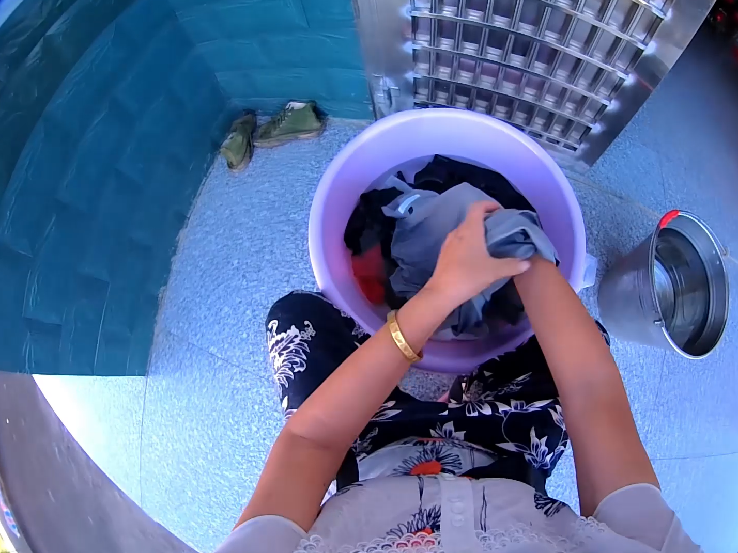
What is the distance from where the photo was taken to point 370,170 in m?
0.718

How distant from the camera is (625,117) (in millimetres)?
474

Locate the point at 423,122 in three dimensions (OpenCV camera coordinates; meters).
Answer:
(0.119, -0.351, 0.652)

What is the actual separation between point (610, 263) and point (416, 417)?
0.717m

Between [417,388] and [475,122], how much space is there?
62.6 centimetres

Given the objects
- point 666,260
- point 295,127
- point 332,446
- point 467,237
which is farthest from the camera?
point 295,127

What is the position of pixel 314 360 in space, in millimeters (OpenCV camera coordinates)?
(-65, 99, 361)

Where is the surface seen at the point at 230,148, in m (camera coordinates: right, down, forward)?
(-0.429, -0.387, 0.846)

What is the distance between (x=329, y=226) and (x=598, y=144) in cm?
71.9

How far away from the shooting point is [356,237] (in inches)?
28.23

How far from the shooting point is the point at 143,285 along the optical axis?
0.777 meters

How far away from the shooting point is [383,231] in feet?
2.371

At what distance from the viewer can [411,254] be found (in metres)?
0.688

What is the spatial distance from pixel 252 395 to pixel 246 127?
2.554 ft

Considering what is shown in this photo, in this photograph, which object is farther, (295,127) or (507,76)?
(295,127)

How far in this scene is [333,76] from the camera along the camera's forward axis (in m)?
0.710

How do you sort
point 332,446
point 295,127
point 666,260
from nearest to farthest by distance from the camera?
point 332,446 → point 666,260 → point 295,127

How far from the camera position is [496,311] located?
0.660m

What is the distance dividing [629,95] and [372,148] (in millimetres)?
609

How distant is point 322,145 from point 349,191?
29.4 centimetres

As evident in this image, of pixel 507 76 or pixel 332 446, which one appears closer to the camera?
pixel 332 446

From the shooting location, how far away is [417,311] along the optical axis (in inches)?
11.70
